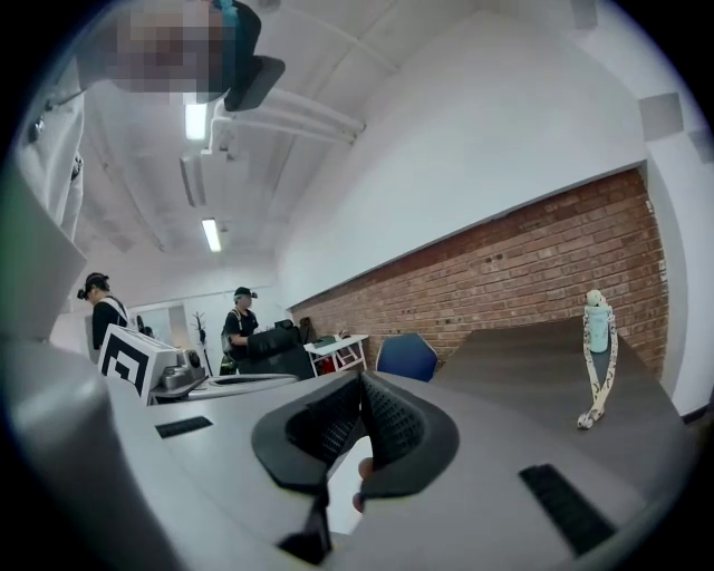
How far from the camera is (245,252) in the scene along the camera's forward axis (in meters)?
4.21

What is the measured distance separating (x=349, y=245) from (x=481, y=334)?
1.55m

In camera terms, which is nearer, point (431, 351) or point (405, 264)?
point (431, 351)

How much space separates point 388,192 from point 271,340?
1.62 metres

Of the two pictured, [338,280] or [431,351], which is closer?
[431,351]

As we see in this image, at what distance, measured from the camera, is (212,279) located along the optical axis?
3.50m

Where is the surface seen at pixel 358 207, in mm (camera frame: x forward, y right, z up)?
(1716, 9, 837)

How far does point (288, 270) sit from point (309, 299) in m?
1.08

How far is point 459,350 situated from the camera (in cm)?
89.2

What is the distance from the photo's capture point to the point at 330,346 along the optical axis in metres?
1.93

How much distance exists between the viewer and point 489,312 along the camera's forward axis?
1.02 meters

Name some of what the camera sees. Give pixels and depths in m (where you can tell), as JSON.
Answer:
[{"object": "red brick wall", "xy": [524, 268]}, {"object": "dark grey bench", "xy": [524, 368]}, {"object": "patterned strap", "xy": [610, 369]}, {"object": "blue moulded chair", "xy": [405, 355], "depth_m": 1.261}]

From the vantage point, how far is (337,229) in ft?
6.79

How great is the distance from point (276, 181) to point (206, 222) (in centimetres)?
139.3

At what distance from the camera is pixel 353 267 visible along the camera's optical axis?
1.92 m

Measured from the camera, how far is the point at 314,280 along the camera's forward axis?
2.78m

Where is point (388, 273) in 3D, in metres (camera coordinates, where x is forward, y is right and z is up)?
(1.734, 0.324, 0.123)

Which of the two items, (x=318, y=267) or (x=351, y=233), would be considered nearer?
(x=351, y=233)
